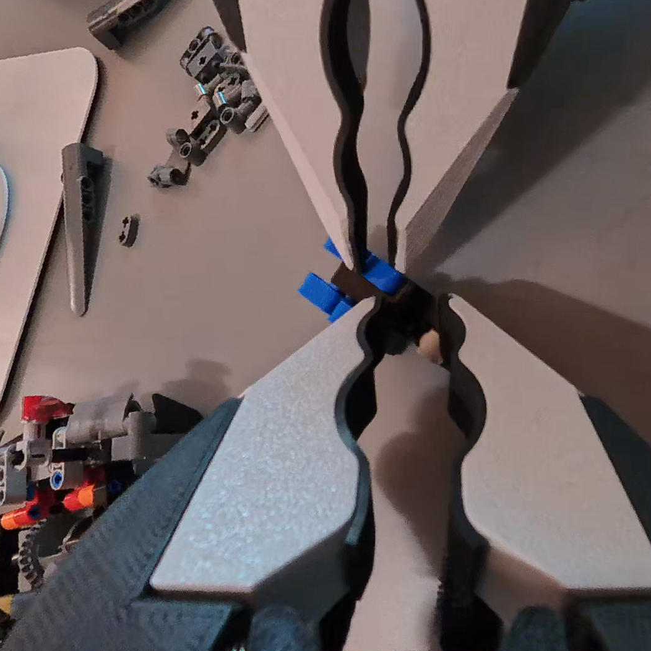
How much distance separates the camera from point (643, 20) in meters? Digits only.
0.140
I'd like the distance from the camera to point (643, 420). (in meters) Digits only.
0.117
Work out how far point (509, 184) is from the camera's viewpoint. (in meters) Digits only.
0.154
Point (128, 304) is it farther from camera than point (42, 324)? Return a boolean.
False
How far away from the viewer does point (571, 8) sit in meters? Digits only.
0.155
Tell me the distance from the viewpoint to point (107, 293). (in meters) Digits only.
0.266
